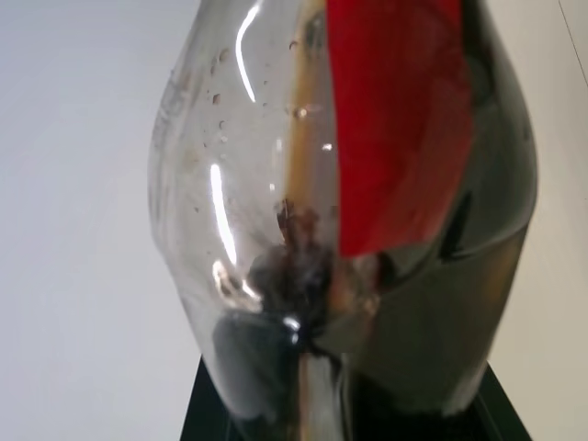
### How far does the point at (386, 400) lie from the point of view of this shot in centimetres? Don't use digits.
Five centimetres.

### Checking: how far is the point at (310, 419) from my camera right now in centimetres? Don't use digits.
Six centimetres.

